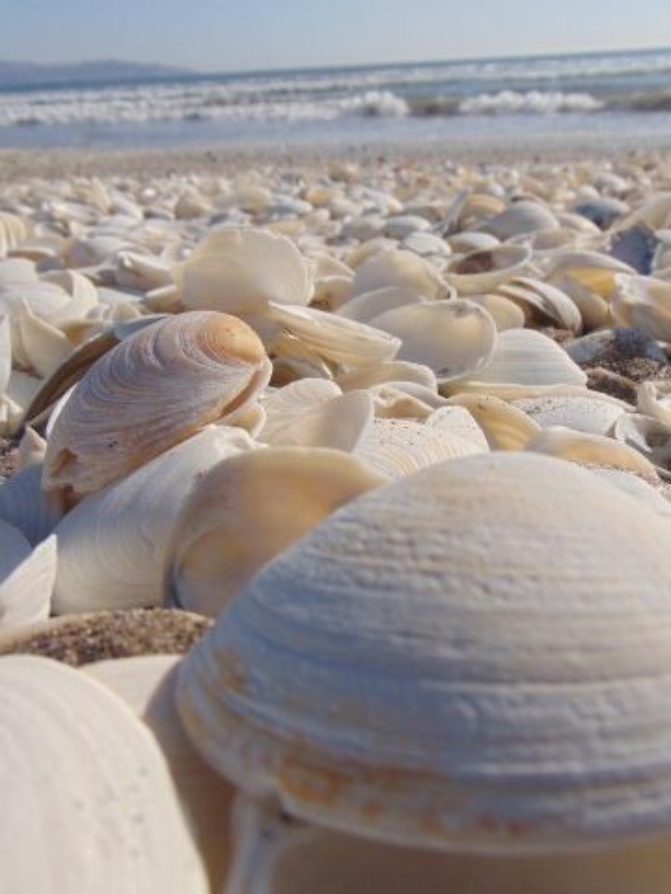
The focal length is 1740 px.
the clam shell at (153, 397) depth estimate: 409 mm.
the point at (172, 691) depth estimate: 371 mm.
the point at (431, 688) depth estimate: 363 mm.
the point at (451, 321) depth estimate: 454 mm.
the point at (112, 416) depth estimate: 409 mm.
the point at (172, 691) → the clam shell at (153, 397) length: 75 mm.
